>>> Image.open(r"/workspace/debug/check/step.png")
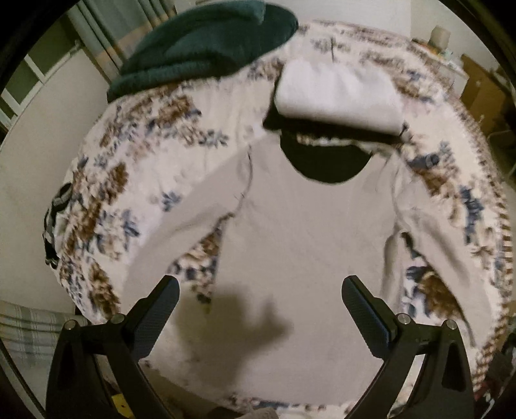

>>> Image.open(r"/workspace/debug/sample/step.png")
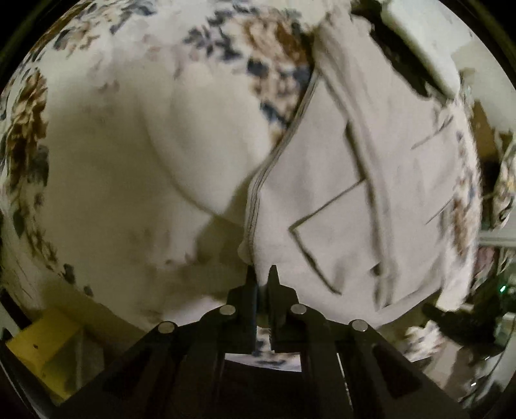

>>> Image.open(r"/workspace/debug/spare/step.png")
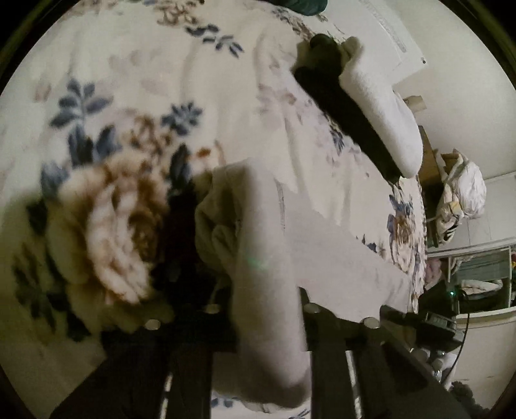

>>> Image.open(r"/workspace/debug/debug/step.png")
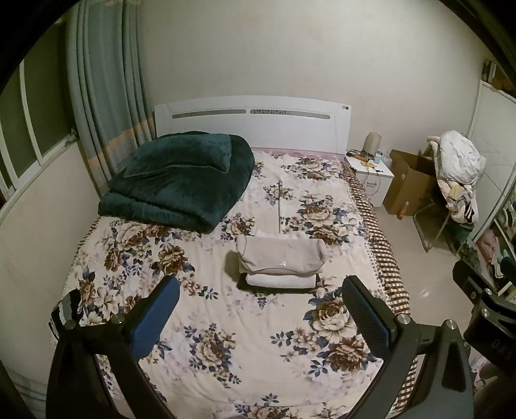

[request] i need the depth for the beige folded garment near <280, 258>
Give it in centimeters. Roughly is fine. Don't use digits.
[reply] Seventy-one centimetres.
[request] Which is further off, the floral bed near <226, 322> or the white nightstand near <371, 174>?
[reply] The white nightstand.
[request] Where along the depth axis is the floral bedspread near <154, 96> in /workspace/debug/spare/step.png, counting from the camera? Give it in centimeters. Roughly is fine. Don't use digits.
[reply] Eleven centimetres.
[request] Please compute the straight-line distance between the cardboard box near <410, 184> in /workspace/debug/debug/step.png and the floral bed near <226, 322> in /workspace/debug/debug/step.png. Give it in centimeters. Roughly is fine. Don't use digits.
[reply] One hundred ninety-one centimetres.
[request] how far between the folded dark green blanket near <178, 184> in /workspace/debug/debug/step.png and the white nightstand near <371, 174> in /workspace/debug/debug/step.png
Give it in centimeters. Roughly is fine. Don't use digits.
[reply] One hundred fifty-two centimetres.
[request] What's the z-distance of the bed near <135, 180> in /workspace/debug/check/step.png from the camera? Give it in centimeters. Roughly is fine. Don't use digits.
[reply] Forty-four centimetres.
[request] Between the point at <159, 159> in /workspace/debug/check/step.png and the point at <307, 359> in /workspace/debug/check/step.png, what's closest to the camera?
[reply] The point at <307, 359> in /workspace/debug/check/step.png.
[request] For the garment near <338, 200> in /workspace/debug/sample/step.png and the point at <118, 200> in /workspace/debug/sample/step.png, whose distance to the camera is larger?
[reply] The garment near <338, 200> in /workspace/debug/sample/step.png.
